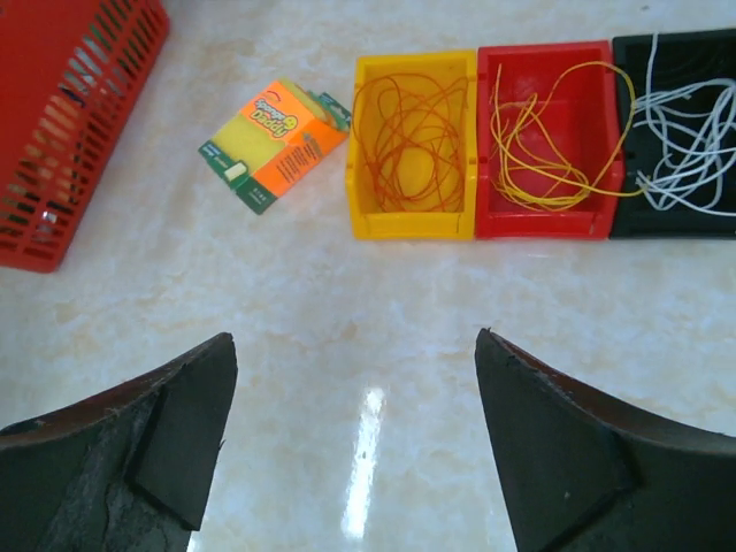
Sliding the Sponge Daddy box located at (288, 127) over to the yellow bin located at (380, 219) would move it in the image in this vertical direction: down.
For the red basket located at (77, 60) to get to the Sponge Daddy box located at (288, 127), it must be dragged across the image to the right.
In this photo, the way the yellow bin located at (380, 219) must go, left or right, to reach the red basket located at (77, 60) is left.
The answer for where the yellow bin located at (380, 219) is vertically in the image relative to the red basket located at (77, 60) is down.
